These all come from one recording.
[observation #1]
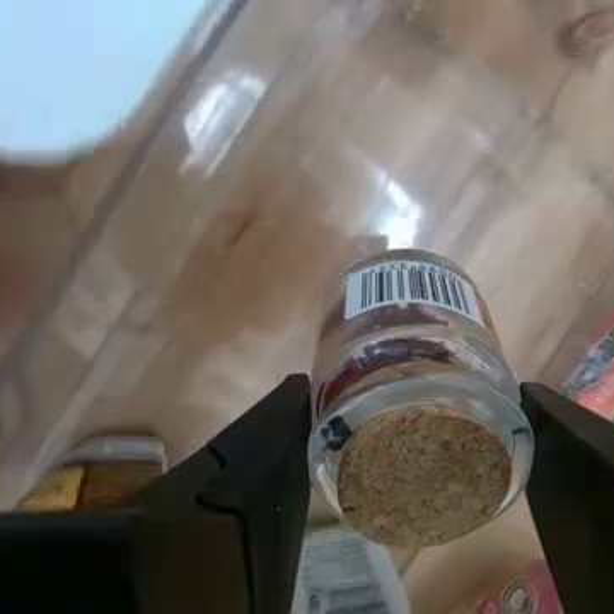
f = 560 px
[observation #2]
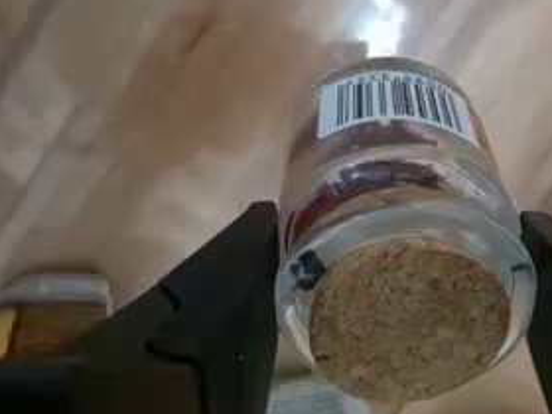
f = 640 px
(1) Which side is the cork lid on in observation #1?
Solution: Right.
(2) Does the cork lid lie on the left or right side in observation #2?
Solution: Right.
